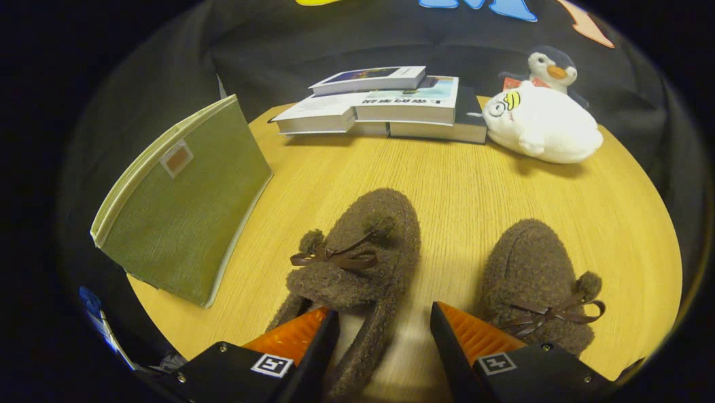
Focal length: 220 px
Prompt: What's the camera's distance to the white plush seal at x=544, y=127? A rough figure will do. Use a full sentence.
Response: The white plush seal at x=544, y=127 lies at roughly 197 millimetres from the camera.

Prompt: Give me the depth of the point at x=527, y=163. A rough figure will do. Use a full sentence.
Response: The photo places the point at x=527, y=163 at a depth of 244 millimetres.

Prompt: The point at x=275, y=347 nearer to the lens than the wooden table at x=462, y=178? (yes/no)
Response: yes

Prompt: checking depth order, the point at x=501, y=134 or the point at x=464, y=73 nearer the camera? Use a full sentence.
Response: Looking at the point at x=501, y=134 and the point at x=464, y=73, the camera sits closer to the point at x=501, y=134.

